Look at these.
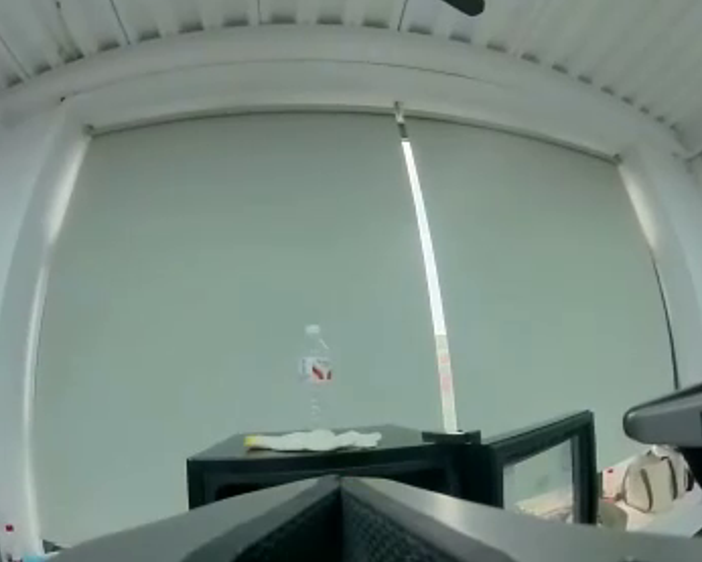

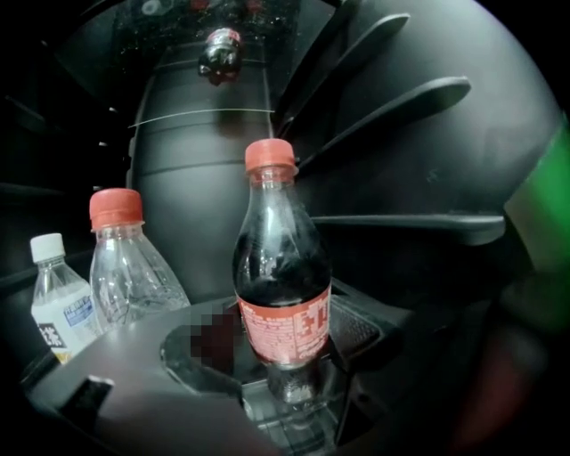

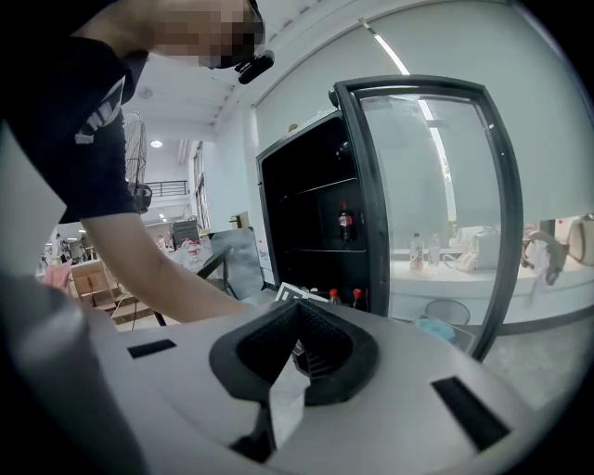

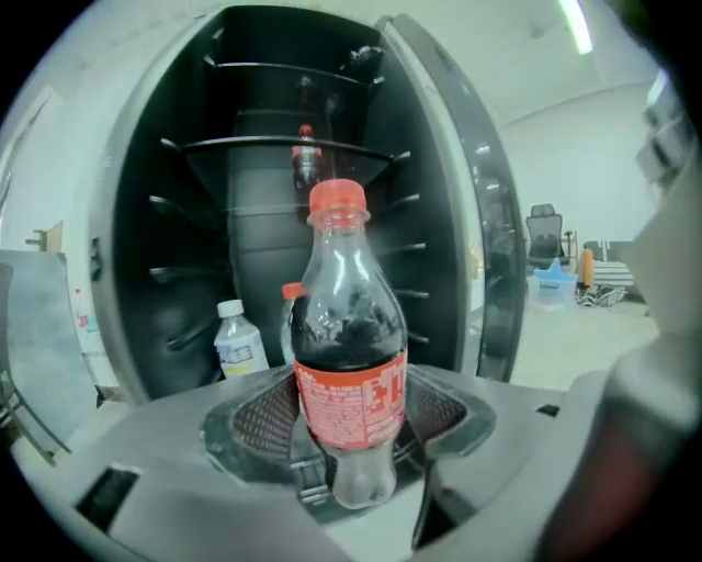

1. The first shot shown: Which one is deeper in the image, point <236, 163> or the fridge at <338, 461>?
point <236, 163>
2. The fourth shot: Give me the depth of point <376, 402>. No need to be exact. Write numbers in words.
three inches
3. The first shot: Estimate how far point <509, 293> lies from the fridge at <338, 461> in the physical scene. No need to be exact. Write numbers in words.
fifty inches
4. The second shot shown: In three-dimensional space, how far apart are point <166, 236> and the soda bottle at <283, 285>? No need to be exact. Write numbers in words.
ten inches
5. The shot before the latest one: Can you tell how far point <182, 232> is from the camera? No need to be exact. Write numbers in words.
ninety-three inches
